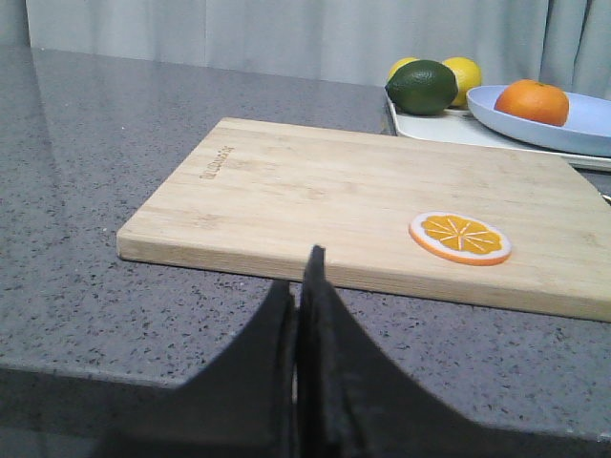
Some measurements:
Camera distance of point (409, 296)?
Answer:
~25.5 centimeters
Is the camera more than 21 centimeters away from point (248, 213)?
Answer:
yes
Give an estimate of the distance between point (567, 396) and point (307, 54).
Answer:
~64.5 centimeters
